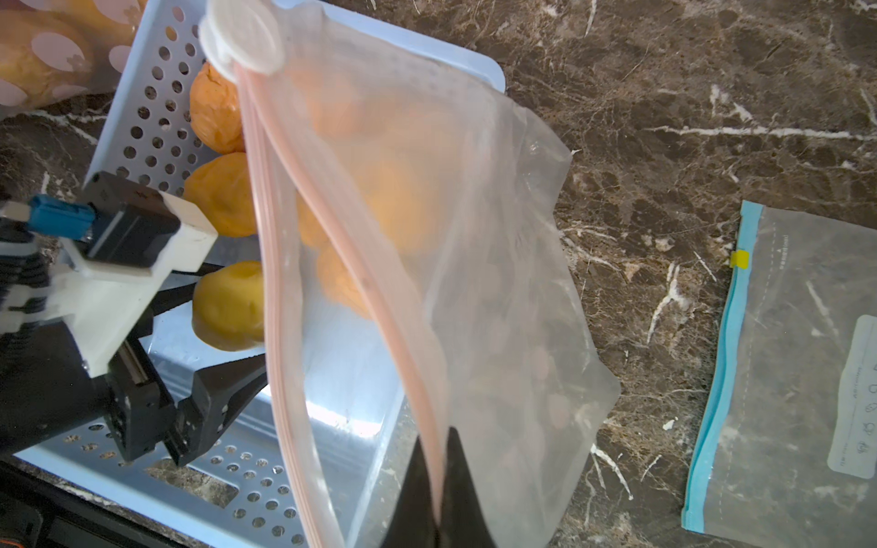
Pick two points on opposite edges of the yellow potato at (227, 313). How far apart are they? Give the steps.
Actual size ≈ 6.1 cm
Endpoints: (227, 266), (227, 350)
Size in the image = 350 - 266 = 84 px
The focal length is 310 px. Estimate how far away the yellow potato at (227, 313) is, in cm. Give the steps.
Depth = focal length · actual size / size in the image = 310 · 6.1 / 84 = 22.5 cm
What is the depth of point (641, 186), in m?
0.275
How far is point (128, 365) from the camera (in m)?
0.168
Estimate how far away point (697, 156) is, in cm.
27.4
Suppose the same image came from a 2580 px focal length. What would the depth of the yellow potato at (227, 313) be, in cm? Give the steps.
Depth = focal length · actual size / size in the image = 2580 · 6.1 / 84 = 187.4 cm
